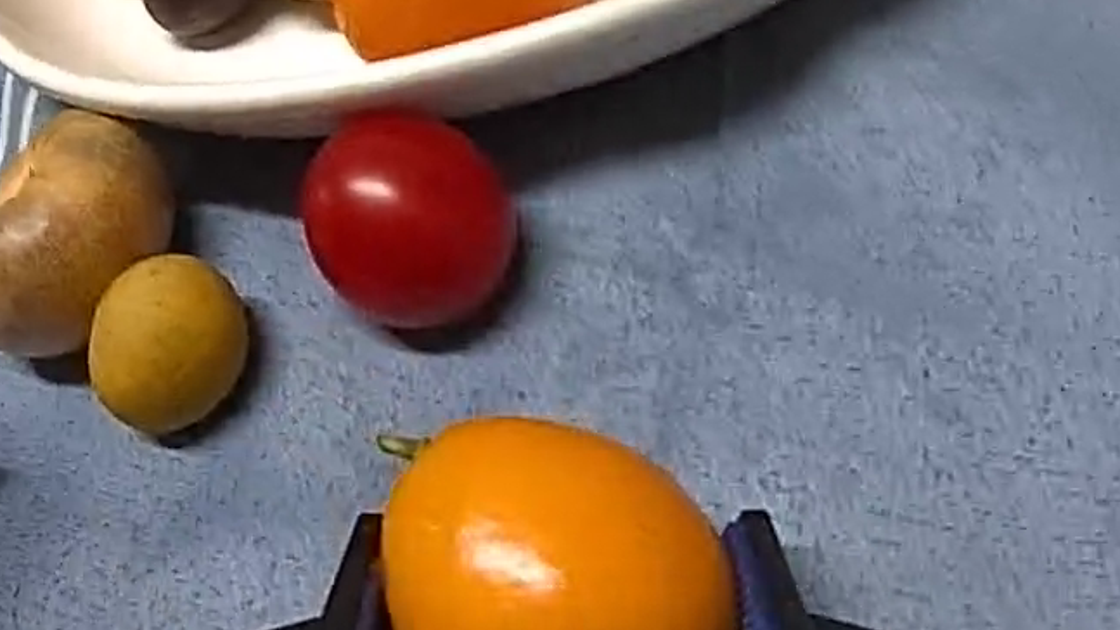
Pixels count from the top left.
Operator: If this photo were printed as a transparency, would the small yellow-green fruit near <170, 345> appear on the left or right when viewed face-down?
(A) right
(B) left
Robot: A
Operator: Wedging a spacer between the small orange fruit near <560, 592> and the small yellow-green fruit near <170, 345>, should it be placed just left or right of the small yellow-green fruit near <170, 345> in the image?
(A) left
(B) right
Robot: B
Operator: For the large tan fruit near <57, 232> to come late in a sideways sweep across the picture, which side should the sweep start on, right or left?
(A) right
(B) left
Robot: A
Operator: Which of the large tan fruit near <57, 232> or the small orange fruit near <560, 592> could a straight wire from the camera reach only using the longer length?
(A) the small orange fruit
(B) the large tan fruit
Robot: B
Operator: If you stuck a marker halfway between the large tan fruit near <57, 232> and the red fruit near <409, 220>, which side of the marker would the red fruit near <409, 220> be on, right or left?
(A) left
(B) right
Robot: B
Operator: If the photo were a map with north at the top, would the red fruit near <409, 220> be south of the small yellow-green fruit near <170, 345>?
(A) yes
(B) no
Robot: B
